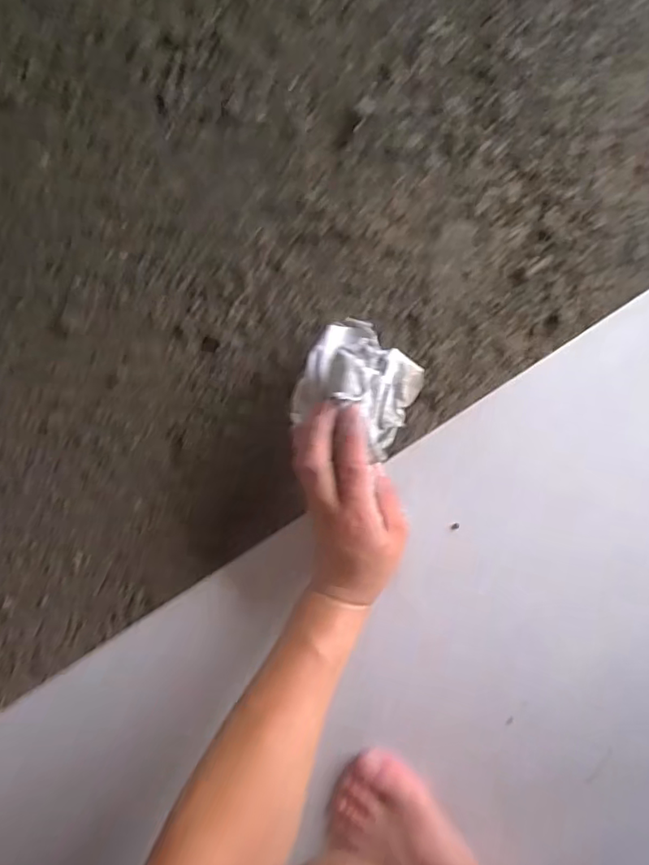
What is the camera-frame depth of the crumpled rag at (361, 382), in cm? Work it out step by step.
Opposite edges: (344, 320), (299, 425)
Actual span across the line of sight ≈ 9.1 cm
Span in the image = √((344 - 299)² + (425 - 320)²) = 114 px
Focal length ≈ 560 px
Distance = focal length × actual span / span in the image = 560 × 9.1 / 114 = 44.7 cm
